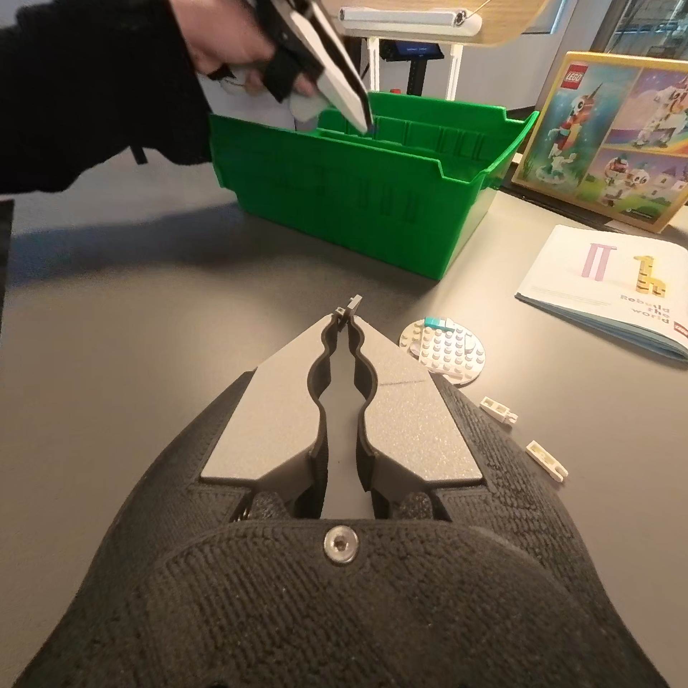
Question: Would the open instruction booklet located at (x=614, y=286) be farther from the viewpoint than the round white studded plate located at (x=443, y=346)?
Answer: yes

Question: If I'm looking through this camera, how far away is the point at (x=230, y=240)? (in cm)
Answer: roughly 32.5 cm

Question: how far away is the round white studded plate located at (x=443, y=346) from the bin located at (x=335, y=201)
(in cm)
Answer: roughly 17.1 cm

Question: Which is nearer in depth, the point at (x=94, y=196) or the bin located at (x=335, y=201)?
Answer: the bin located at (x=335, y=201)

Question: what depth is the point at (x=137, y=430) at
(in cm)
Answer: roughly 17.8 cm

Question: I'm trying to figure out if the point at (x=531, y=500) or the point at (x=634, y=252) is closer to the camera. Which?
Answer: the point at (x=531, y=500)

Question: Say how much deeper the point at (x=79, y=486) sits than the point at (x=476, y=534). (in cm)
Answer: roughly 10.6 cm

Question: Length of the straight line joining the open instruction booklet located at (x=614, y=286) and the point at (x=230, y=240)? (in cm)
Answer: roughly 38.1 cm

